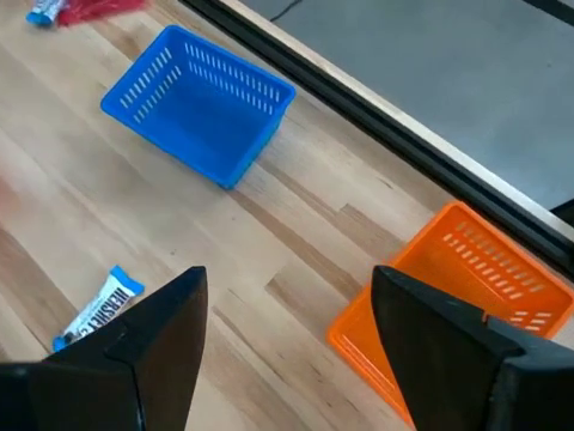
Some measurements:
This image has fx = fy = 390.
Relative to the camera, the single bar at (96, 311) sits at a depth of 33.6 centimeters.
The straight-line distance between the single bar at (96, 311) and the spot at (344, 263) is 22.9 centimeters.
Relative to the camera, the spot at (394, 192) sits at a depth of 38.3 centimeters.
